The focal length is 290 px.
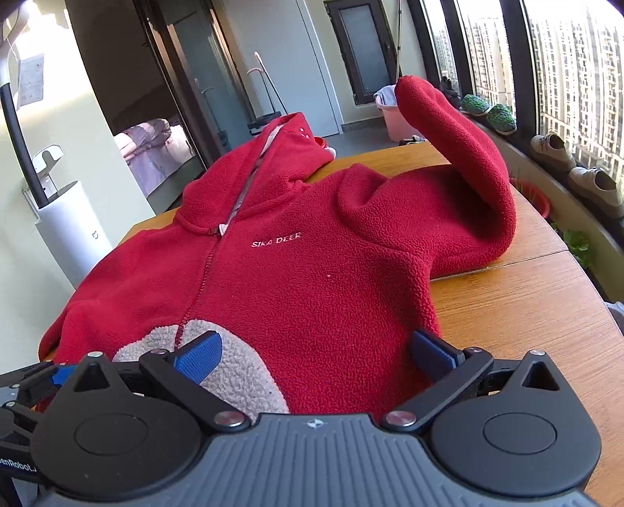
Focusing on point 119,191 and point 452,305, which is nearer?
point 452,305

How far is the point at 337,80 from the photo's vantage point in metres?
1.979

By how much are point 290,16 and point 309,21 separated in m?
0.150

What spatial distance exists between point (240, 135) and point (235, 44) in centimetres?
79.8

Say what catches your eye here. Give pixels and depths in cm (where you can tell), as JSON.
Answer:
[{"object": "table", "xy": [527, 304], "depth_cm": 14.4}, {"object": "white cylinder appliance", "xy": [70, 230], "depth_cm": 38.3}, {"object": "pink basket", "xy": [398, 121]}]

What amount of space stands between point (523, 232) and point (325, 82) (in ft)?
7.523

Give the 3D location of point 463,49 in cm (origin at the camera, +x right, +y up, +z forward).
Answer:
(86.2, 124.9, 116.1)

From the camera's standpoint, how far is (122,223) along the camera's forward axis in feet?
2.521

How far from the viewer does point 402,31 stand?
5.322 ft

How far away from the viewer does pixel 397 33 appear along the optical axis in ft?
5.377

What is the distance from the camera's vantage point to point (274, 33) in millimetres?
1701

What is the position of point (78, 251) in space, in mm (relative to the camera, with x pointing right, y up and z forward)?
(-435, 27, 409)

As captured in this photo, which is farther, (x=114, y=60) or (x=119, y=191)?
(x=114, y=60)

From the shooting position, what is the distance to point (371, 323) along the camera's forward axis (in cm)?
15.4

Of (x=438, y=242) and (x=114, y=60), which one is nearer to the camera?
(x=438, y=242)

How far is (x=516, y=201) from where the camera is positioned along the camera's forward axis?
20.9cm

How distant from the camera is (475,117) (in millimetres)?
1283

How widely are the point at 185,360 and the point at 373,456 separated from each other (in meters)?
0.073
